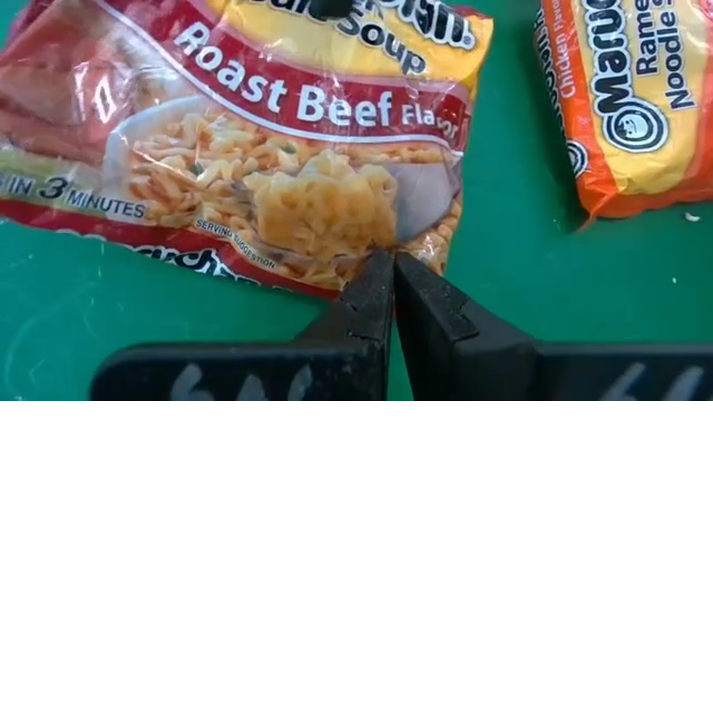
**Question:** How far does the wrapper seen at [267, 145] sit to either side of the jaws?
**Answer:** Left by 34 mm

